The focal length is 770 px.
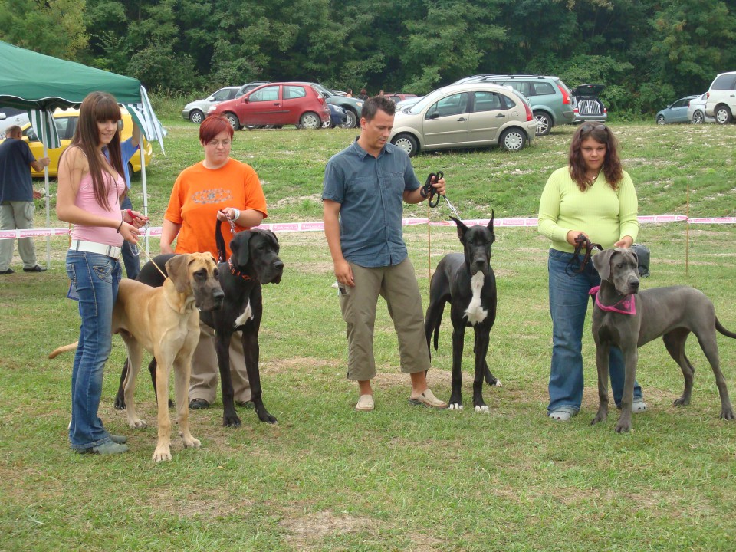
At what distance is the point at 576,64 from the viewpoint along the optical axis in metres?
42.0

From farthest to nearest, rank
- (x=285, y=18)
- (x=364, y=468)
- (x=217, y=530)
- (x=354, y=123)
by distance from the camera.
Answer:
(x=285, y=18) → (x=354, y=123) → (x=364, y=468) → (x=217, y=530)

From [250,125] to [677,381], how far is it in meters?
21.7

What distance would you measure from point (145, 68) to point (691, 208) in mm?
30828

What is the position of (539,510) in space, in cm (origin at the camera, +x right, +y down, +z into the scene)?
(85, 116, 382)

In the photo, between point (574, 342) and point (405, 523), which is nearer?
point (405, 523)

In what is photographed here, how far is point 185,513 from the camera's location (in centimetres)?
376

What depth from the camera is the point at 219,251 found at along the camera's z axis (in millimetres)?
5199

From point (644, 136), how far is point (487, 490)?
1838 cm

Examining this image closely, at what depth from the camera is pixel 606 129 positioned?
16.9 ft

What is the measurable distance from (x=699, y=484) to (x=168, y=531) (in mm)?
2753

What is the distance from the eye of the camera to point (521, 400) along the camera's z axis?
5789 millimetres

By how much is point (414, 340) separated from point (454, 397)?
1.68 ft

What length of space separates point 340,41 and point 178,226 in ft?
125

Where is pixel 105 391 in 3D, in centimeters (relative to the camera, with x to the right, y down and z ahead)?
(-200, 88, 588)

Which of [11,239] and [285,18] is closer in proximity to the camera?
[11,239]

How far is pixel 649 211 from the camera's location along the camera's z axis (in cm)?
1544

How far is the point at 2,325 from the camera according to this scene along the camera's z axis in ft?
26.2

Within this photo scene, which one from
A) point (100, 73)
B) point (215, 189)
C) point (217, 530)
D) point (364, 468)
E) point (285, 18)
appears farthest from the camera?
point (285, 18)

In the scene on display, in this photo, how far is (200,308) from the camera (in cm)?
432

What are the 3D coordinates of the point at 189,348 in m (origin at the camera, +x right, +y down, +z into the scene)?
(-1.06, 0.43, 4.57)

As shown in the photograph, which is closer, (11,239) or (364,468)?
(364,468)

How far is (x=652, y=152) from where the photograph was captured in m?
18.5
